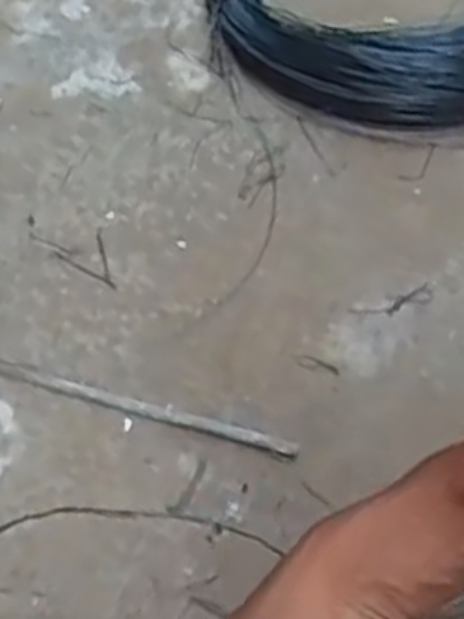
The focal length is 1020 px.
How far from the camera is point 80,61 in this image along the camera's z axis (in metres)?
0.748

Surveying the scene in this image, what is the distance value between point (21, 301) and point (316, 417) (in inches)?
7.92

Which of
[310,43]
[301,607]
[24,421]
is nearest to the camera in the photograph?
[301,607]

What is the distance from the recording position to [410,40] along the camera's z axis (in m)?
0.668

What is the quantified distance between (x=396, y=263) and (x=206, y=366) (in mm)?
141

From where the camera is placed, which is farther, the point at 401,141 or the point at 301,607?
the point at 401,141

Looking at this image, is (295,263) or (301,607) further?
(295,263)

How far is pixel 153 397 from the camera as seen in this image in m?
0.618

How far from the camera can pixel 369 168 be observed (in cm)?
69.7

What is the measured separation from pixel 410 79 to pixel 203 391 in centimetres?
24.5

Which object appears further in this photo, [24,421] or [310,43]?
[310,43]

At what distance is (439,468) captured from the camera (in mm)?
431

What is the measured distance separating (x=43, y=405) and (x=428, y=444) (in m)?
0.231

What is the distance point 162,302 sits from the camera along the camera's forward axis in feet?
2.142

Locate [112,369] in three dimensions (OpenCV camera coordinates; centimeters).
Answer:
(-7.4, 3.7, 63.4)

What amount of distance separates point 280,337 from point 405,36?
0.719 feet

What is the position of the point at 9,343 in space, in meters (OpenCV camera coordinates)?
(-0.139, 0.021, 0.636)

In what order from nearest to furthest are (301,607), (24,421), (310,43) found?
(301,607) → (24,421) → (310,43)

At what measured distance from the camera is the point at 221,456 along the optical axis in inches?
23.63

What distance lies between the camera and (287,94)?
71.4 cm

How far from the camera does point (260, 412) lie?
61.3 cm

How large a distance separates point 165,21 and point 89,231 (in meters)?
0.198

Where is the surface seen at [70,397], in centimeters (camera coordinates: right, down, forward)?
(-9.8, 5.3, 61.7)
